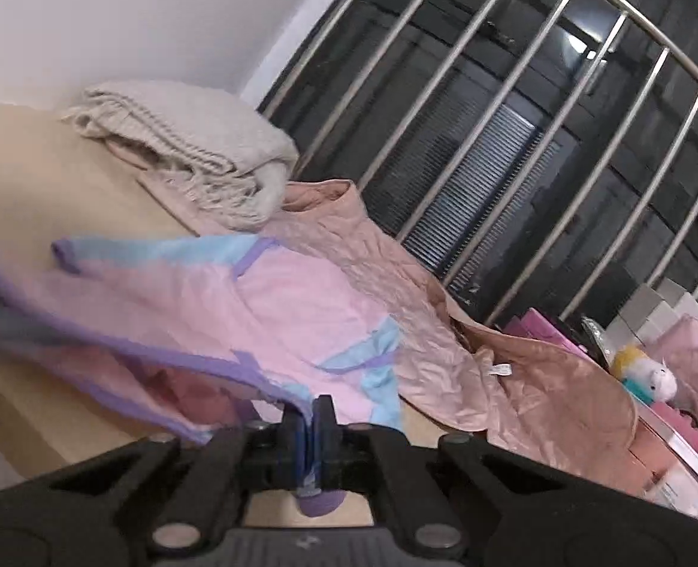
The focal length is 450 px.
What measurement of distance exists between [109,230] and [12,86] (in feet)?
1.12

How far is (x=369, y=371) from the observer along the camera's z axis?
398mm

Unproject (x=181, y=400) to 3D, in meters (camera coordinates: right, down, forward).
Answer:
(-0.068, 0.048, 0.170)

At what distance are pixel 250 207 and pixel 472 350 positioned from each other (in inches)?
17.77

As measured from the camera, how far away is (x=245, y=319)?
1.090 feet

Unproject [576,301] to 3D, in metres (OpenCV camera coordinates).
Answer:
(0.500, 0.036, 0.891)

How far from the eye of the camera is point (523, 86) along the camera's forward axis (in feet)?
2.93

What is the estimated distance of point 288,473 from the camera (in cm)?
8.8

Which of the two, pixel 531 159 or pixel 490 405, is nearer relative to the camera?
pixel 490 405

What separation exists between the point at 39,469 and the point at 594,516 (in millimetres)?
196

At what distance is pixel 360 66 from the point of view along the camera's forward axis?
0.93m

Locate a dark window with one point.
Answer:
(520,154)

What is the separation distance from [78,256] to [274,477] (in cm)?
24.2

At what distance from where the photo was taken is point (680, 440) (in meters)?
0.37

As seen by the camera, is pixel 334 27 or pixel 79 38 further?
pixel 334 27

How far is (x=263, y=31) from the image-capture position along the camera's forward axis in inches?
35.46

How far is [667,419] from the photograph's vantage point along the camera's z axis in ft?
1.35

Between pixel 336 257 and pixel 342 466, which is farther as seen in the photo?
pixel 336 257
